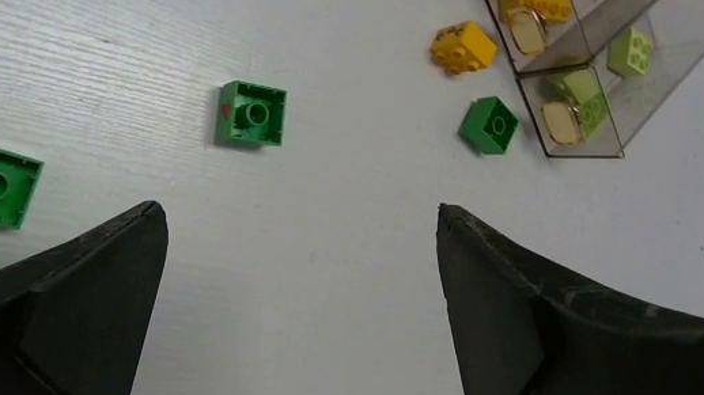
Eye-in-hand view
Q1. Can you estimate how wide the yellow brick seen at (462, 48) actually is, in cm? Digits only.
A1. 4.2

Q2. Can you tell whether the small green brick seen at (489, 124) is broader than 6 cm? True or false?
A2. False.

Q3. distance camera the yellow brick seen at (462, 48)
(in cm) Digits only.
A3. 36.9

